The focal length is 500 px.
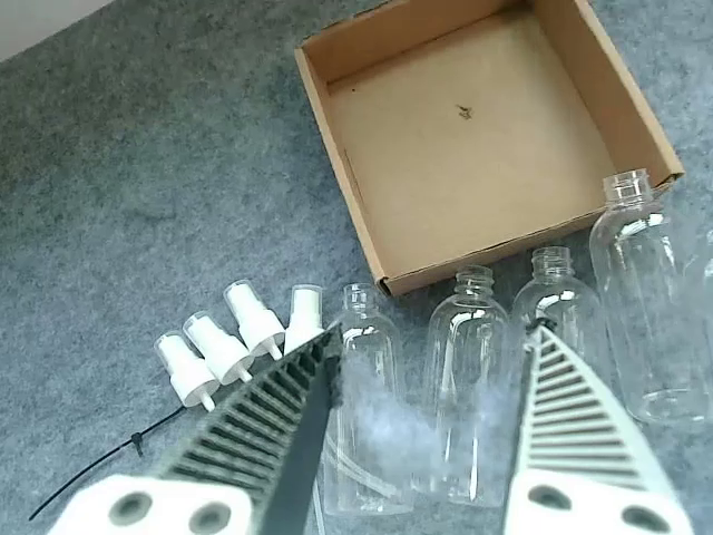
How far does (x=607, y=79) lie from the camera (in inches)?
10.20

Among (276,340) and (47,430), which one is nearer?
(276,340)

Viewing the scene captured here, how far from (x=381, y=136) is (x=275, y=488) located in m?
0.257

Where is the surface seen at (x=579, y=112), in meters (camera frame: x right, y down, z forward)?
(0.128, -0.089, 0.289)

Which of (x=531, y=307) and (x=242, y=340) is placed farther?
(x=242, y=340)

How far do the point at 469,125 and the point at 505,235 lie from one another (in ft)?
0.237

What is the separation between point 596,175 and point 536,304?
89 mm

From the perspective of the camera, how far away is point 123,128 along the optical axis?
13.93 inches

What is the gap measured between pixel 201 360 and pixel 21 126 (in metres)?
0.240

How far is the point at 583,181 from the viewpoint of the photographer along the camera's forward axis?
0.279m

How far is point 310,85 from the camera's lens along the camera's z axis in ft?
0.931

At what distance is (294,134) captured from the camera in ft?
1.066

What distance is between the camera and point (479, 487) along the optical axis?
0.248 m

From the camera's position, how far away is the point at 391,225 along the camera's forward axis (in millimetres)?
294

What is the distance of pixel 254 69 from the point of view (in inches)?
13.54

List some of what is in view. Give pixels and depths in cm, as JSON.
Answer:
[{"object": "cardboard box", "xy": [490, 168], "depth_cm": 29.1}]

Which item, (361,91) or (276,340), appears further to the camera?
(361,91)

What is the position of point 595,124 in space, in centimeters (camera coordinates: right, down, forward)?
(13.5, -8.0, 28.5)
